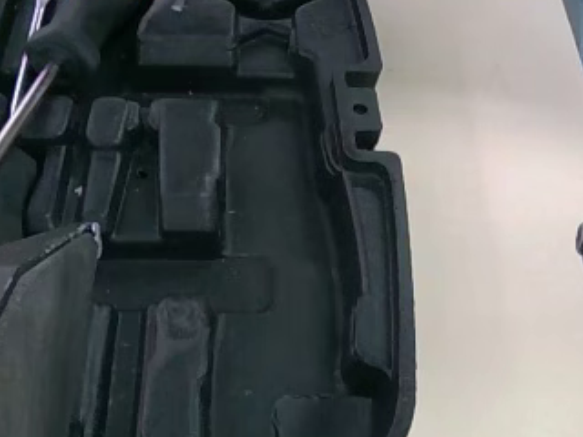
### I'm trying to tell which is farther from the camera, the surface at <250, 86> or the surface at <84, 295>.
The surface at <250, 86>.

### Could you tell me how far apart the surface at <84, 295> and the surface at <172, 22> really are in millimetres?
176 millimetres.

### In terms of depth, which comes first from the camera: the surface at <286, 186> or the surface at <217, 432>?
The surface at <217, 432>.

